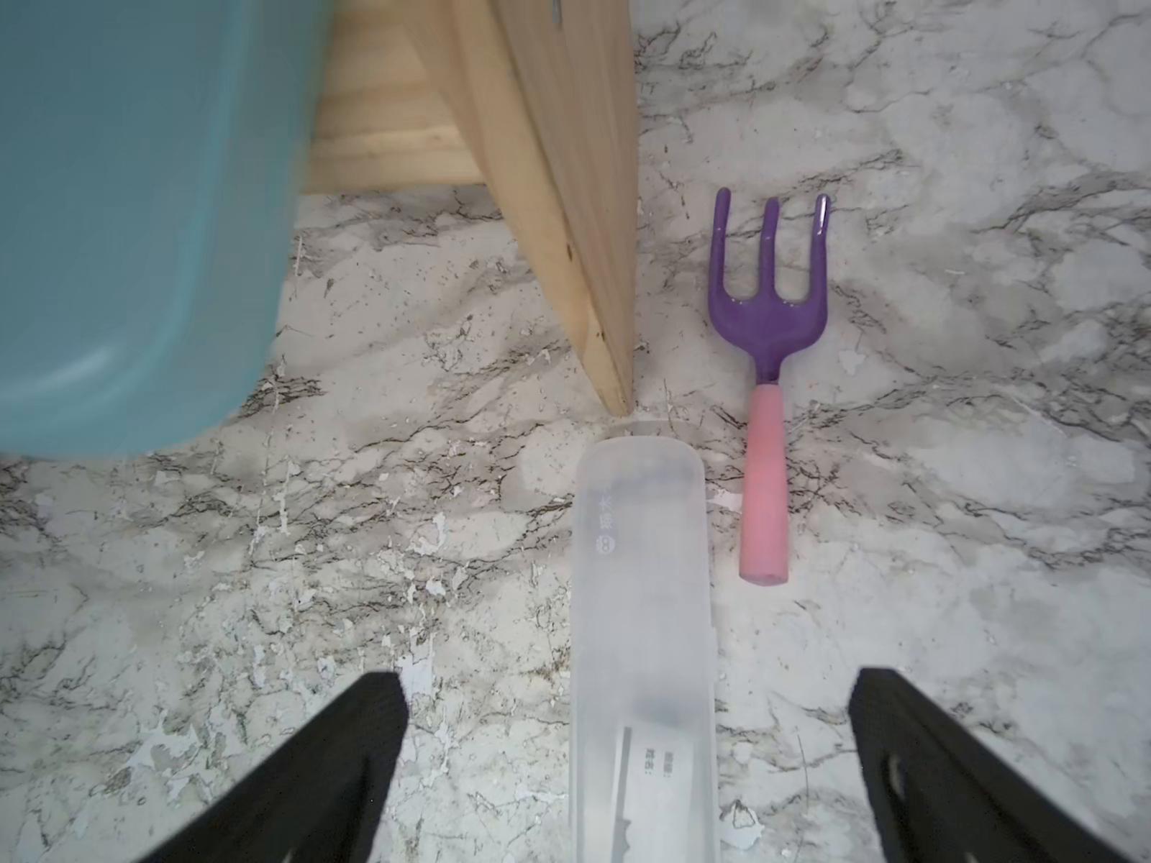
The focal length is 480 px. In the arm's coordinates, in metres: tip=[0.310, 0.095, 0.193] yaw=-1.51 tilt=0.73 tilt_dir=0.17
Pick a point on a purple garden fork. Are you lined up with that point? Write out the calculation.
Purple garden fork: at (765, 325)
Where the gripper would land if lowered straight down: (653, 618)
Offset right in the picture ≈ 0.069 m
Offset up in the picture ≈ 0.155 m
Picture right, in the arm's axes = (cos(yaw), sin(yaw)) = (cos(-1.51), sin(-1.51)) = (0.061, -0.998)
Picture up, in the arm's axes = (-sin(yaw), cos(yaw)) = (0.998, 0.061)
Move = offset right · picture right + offset up · picture up = 0.069 · (0.061, -0.998) + 0.155 · (0.998, 0.061) = (0.159, -0.059) m
Target = tip + move = (0.310, 0.095) + (0.159, -0.059) = (0.469, 0.036) m
Distance to move = √(0.159² + (-0.059)²) = 0.170 m
Lined up (within 0.02 m)? 0.170 ≥ 0.02, so no
